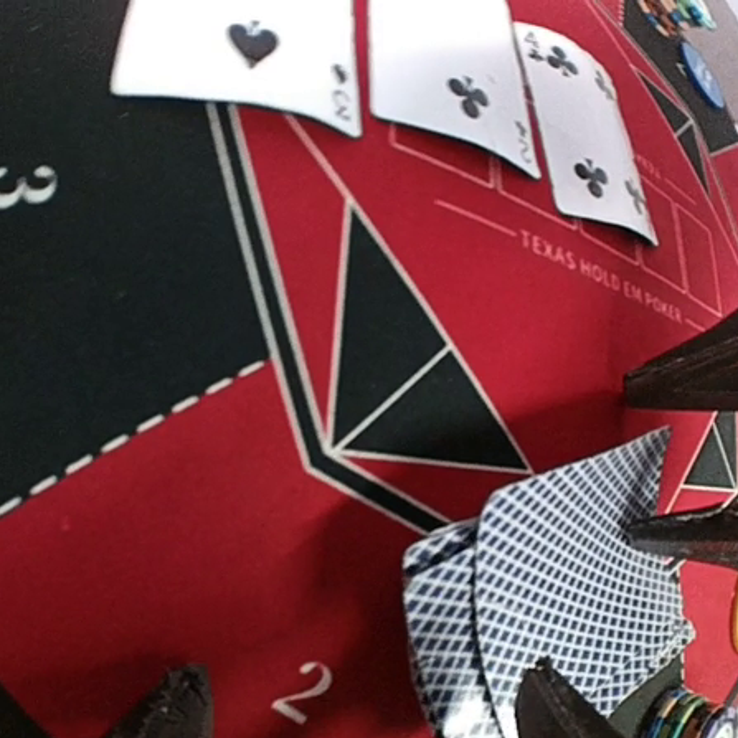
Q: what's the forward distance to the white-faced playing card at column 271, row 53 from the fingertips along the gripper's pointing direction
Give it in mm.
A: It's 72 millimetres.
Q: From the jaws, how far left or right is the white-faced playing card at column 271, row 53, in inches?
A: Roughly 0.9 inches to the left for the white-faced playing card at column 271, row 53.
